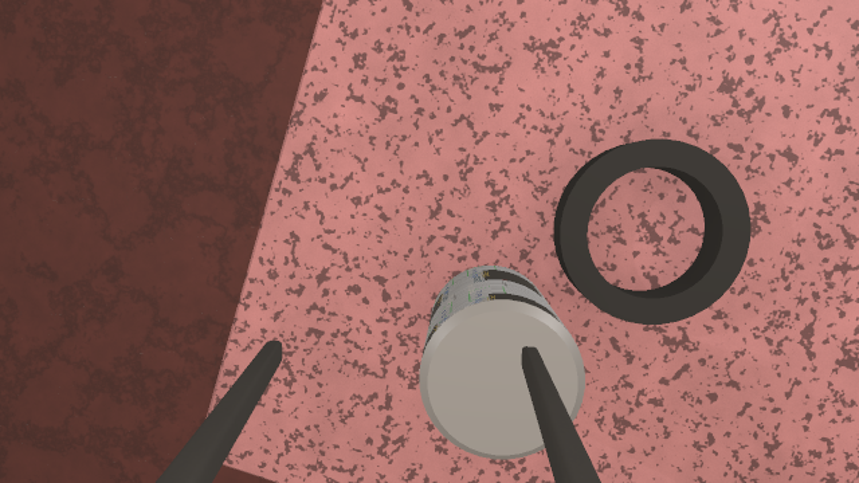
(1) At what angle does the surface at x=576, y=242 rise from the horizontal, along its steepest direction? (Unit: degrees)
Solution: 0
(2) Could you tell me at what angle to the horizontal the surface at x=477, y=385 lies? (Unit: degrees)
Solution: 0
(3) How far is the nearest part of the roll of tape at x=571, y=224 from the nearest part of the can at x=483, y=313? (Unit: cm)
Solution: 1.9
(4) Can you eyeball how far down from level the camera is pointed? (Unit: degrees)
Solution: 83
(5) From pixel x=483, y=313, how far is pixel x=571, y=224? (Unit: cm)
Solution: 10.6
